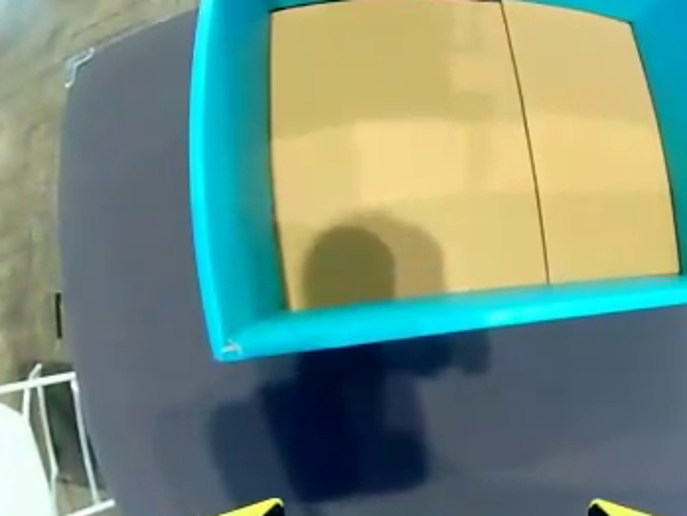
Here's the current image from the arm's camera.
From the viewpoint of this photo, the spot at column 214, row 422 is 13.1in away.
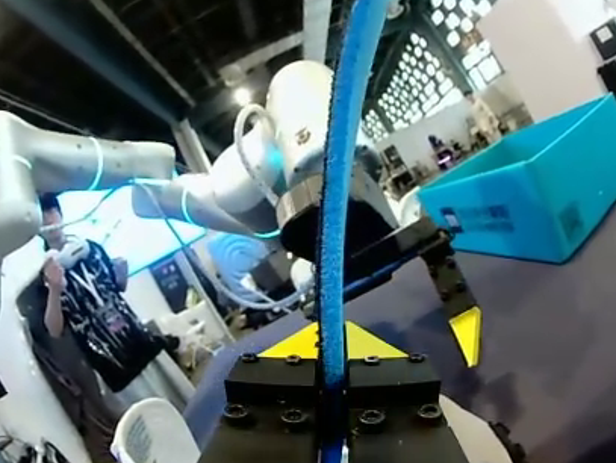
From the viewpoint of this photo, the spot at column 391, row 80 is 306.8in away.
